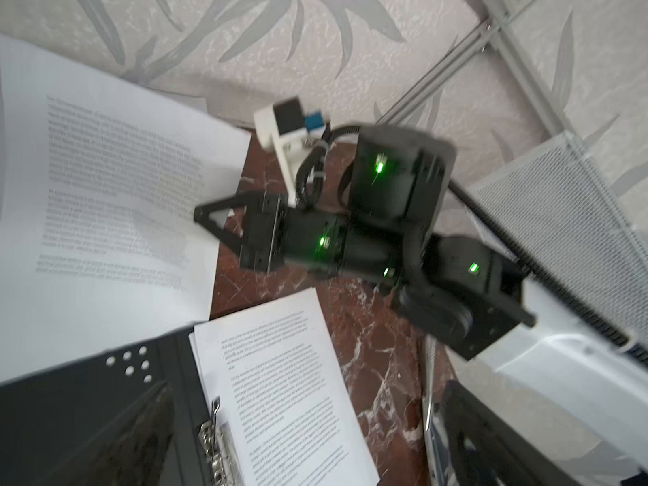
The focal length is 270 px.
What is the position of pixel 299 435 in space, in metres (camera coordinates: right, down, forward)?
(-0.036, 0.249, 0.375)

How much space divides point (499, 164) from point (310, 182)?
1.748 ft

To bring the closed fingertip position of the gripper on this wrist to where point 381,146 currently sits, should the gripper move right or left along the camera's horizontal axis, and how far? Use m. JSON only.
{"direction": "right", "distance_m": 0.044}

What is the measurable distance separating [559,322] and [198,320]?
36.0cm

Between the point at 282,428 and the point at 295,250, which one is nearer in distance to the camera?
the point at 295,250

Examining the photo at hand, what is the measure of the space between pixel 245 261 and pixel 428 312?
5.74 inches

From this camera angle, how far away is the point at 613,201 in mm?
464

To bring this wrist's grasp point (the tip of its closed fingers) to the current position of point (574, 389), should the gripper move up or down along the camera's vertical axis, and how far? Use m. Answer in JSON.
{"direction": "down", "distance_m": 0.042}

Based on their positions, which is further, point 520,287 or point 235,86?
point 235,86

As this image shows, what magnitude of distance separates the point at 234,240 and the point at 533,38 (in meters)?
0.672

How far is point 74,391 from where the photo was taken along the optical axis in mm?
250

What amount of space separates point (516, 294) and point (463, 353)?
0.185 feet

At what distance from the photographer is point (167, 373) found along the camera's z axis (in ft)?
1.000

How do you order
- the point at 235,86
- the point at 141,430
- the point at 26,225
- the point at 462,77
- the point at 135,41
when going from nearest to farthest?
the point at 141,430, the point at 26,225, the point at 135,41, the point at 235,86, the point at 462,77

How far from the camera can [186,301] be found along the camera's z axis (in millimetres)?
335

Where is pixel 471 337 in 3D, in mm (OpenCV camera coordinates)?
(107, 65, 207)

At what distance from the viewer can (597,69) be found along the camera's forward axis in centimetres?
49.8

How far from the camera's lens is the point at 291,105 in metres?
0.246

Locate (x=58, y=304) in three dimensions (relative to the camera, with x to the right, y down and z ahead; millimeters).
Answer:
(-275, 60, 264)

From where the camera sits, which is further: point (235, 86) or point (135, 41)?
point (235, 86)

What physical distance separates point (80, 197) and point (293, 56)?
39.0 cm

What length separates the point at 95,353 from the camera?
0.886 ft

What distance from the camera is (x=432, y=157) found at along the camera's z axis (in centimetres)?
18.0

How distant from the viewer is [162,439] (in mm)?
83

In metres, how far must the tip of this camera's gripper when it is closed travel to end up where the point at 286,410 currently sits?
0.331

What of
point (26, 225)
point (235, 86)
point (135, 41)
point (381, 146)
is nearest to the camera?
point (381, 146)

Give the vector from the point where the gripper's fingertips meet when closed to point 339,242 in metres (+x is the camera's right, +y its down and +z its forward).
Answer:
(0.019, -0.051, 0.142)
